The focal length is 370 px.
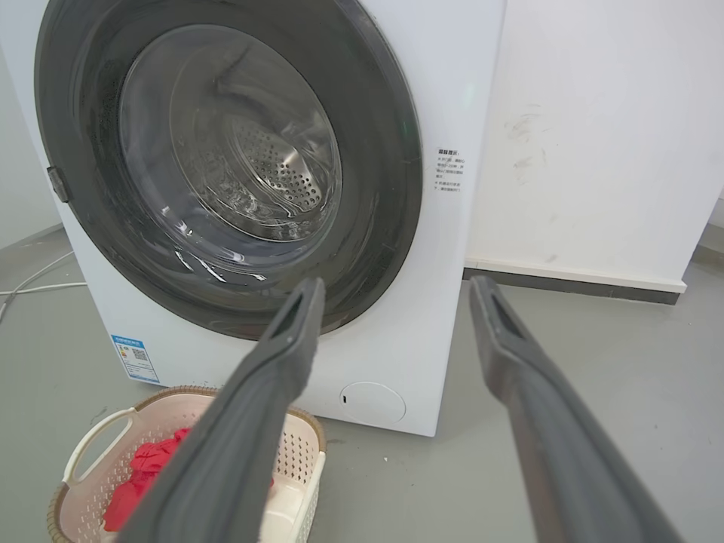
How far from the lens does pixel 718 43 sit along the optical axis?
0.703 metres

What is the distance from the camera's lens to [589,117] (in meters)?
0.832

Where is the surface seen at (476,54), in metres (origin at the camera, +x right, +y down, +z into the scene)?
(0.108, -0.208, 0.344)

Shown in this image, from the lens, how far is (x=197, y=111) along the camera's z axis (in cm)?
49.3

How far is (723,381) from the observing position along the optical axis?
2.514 ft

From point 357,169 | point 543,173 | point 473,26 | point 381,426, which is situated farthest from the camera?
point 543,173

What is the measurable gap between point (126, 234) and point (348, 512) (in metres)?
0.521

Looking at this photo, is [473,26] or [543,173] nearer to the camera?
[473,26]

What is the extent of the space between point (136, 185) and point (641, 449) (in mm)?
943

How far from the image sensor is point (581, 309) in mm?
1001

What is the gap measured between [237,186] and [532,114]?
2.319 ft

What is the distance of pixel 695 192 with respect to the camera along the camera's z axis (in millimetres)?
859

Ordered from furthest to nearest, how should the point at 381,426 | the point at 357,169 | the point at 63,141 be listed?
1. the point at 381,426
2. the point at 63,141
3. the point at 357,169

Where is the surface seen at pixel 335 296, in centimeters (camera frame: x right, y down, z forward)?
(-3.6, 3.0, 48.7)

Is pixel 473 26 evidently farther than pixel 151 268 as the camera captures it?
No

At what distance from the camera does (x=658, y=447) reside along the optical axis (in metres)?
0.644

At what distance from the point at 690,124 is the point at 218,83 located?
3.270ft

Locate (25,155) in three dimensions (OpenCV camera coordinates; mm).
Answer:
(-1017, -350, 1157)

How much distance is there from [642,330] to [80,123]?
47.84 inches

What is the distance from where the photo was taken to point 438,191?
0.419 metres

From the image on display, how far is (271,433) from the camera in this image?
0.076 metres

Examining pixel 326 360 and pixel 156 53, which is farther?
pixel 326 360

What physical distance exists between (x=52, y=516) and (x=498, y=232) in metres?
1.023
